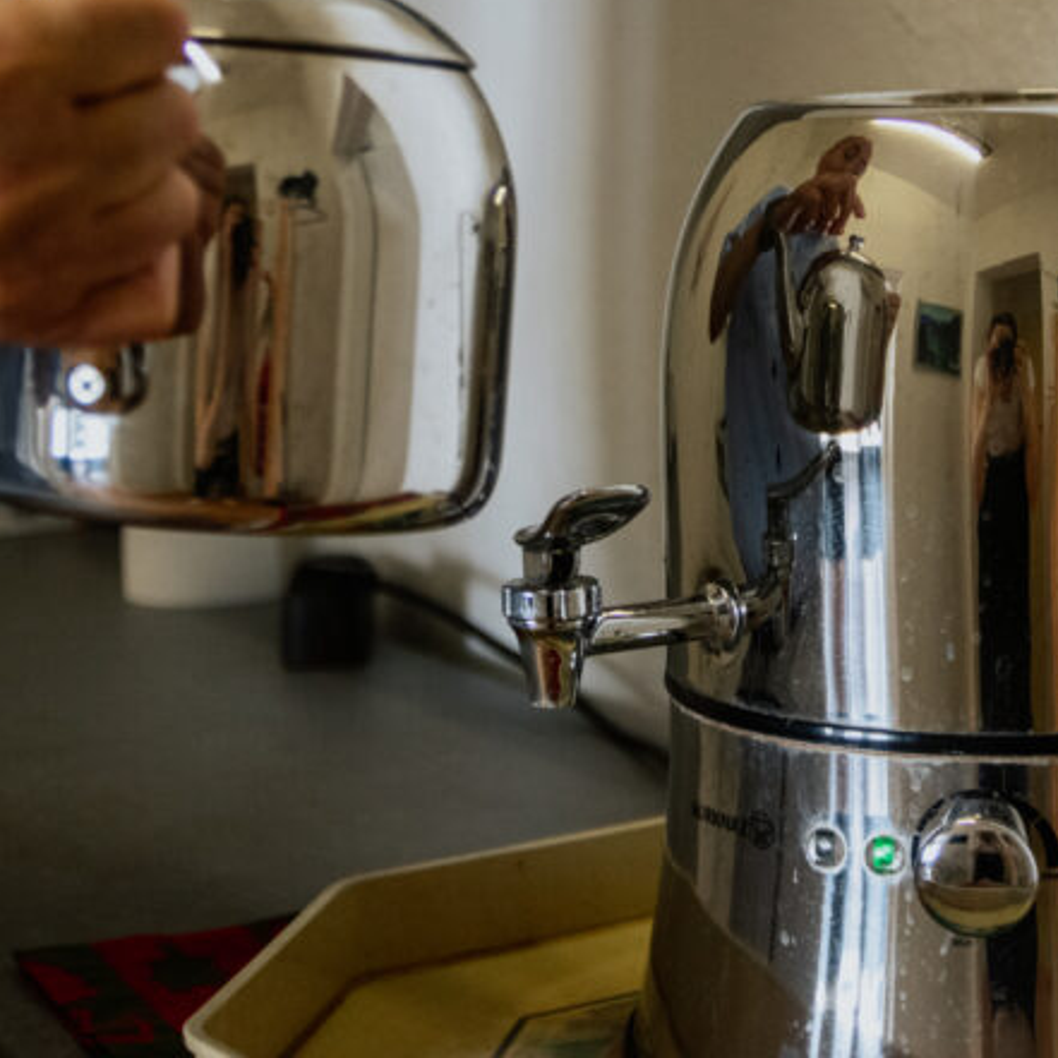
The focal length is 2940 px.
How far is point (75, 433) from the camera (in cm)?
67.9
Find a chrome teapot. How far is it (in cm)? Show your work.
Location: (289, 279)
Endpoints: (202, 524), (389, 1)
Size in pixels = √((389 - 202)² + (524 - 1)²) = 555 px
Physical size ≈ 13.0 cm
Depth = focal length · physical size / size in pixels = 2940 · 13.0 / 555 = 68.9 cm
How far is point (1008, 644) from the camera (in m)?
0.753
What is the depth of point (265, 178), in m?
0.678
